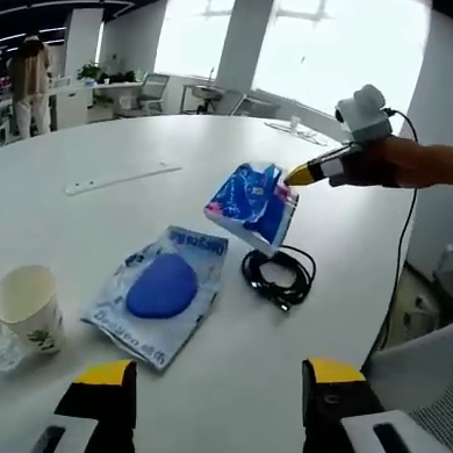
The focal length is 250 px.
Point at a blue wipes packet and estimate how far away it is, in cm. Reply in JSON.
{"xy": [252, 206], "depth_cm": 30.9}
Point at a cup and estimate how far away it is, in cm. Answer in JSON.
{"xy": [24, 299], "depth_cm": 18.8}
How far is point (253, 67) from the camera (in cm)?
223.4
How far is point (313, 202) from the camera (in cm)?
59.7
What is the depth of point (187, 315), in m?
0.283
